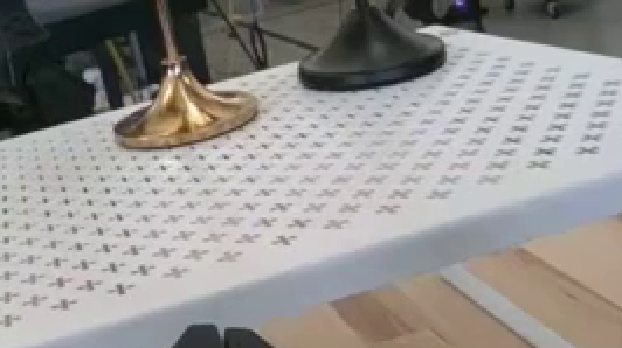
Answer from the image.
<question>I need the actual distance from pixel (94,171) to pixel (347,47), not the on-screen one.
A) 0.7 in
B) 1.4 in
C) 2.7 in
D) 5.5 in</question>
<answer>D) 5.5 in</answer>
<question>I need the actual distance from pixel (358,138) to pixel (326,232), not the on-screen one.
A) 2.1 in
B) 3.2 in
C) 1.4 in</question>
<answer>B) 3.2 in</answer>
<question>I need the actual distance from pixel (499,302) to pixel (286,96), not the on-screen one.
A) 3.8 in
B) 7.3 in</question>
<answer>B) 7.3 in</answer>
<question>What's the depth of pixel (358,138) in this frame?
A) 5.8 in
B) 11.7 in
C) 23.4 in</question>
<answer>B) 11.7 in</answer>
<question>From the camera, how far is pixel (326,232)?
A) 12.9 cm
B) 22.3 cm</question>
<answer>B) 22.3 cm</answer>
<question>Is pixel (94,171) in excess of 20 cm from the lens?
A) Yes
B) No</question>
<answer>A) Yes</answer>
